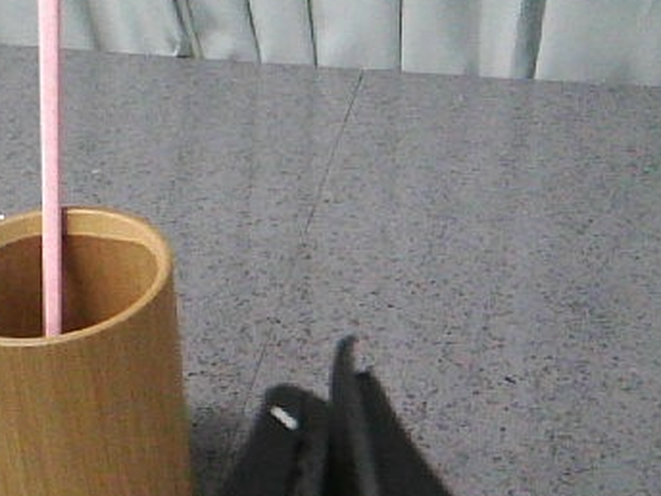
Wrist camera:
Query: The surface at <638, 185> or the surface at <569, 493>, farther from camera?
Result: Comparing how far the surface at <638, 185> and the surface at <569, 493> are from the camera, the farther is the surface at <638, 185>.
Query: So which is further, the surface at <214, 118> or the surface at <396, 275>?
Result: In terms of distance to the camera, between the surface at <214, 118> and the surface at <396, 275> the larger belongs to the surface at <214, 118>.
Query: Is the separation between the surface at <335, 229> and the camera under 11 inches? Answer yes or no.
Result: No
